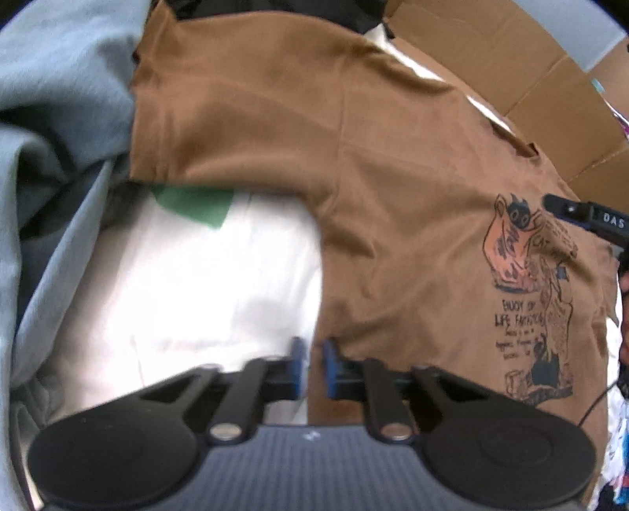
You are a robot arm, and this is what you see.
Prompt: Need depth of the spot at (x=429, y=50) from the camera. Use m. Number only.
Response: 0.425

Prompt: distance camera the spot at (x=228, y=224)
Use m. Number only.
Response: 0.169

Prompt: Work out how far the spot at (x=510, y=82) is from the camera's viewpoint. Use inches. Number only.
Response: 15.1

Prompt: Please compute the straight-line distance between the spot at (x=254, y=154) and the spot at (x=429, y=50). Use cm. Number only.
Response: 52.1

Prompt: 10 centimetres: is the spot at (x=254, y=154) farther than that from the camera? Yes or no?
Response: yes

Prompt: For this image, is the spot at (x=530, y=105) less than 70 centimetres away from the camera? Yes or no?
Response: yes

